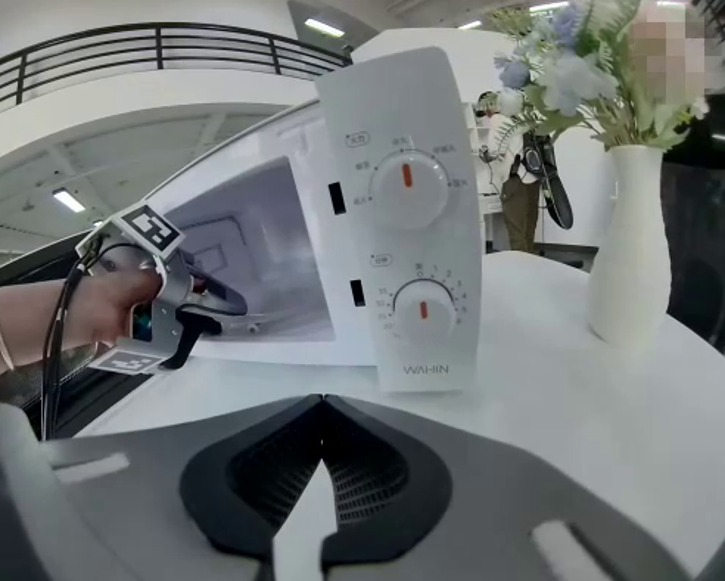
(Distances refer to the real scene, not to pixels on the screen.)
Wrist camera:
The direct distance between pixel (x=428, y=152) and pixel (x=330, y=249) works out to 9 centimeters.
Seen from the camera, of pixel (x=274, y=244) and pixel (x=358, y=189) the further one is pixel (x=274, y=244).
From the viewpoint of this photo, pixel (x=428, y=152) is 10 centimeters away.
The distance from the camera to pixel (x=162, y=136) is 156 centimeters.
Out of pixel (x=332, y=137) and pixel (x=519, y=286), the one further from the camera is pixel (x=519, y=286).
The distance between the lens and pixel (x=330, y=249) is 16 centimeters.
